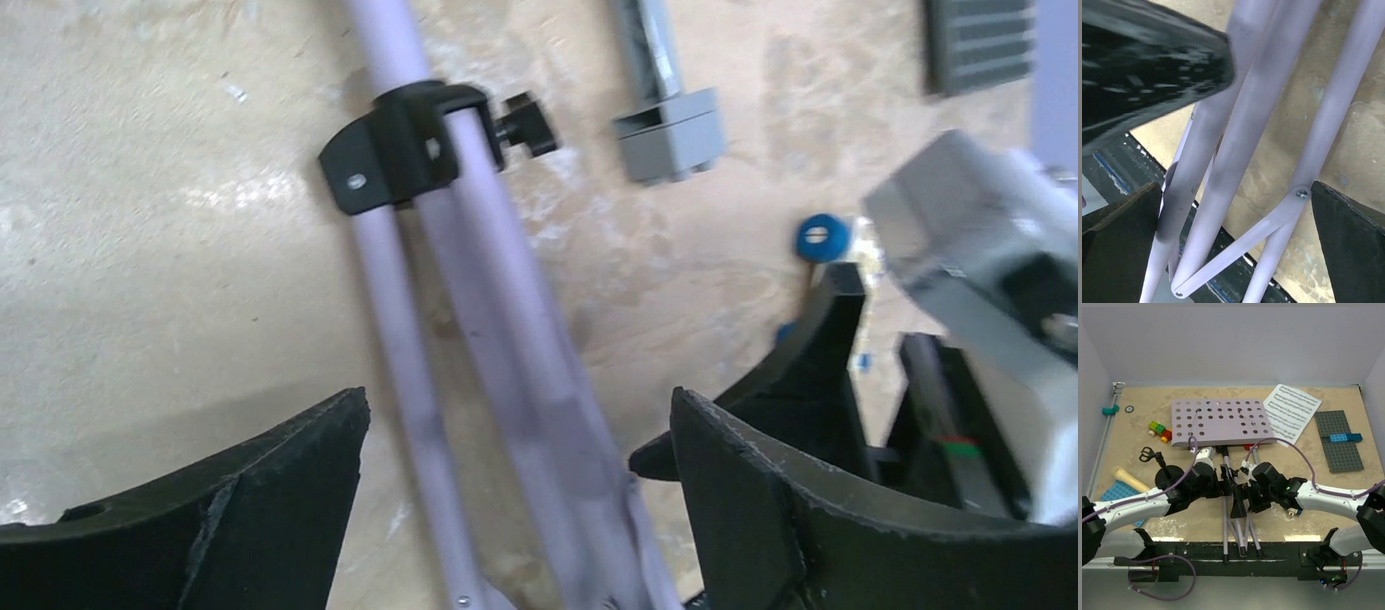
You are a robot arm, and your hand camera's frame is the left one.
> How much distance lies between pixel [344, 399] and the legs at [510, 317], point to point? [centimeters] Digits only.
6.2
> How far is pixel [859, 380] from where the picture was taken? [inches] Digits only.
14.7
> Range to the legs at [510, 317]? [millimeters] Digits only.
177
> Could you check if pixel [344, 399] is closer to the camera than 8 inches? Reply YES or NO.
YES
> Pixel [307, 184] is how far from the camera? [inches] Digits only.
7.0
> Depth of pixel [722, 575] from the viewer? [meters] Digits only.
0.107
